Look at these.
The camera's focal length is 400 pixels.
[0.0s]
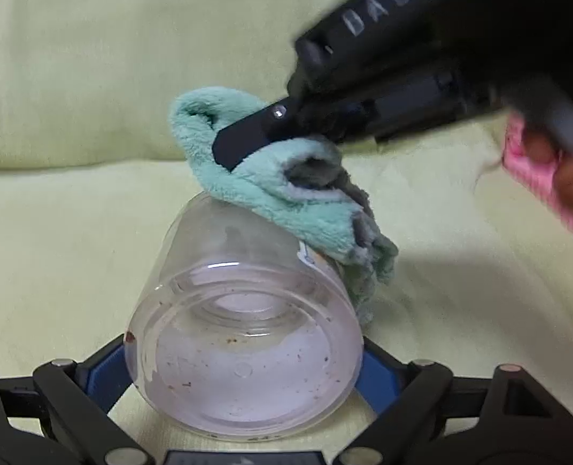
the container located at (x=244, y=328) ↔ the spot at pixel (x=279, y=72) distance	17.3 inches
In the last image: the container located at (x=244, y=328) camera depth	5.0 inches
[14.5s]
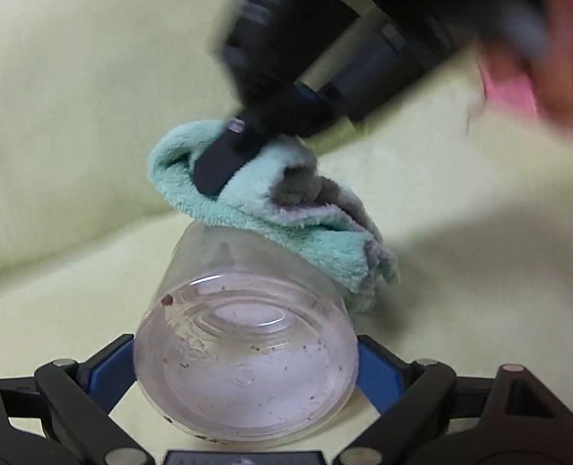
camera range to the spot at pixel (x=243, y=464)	2.3 inches
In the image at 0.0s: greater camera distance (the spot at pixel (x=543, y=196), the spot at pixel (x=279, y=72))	The spot at pixel (x=279, y=72)
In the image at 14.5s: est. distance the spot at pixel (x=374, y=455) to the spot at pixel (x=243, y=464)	0.9 inches
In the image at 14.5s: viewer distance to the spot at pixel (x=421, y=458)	2.3 inches
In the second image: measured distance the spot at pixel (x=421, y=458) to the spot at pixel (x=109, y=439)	2.3 inches
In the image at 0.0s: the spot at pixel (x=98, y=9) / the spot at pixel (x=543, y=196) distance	24.5 inches
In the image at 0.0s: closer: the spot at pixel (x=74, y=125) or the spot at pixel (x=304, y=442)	The spot at pixel (x=304, y=442)
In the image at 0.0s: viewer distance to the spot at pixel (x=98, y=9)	17.6 inches
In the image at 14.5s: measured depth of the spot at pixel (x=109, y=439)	2.4 inches
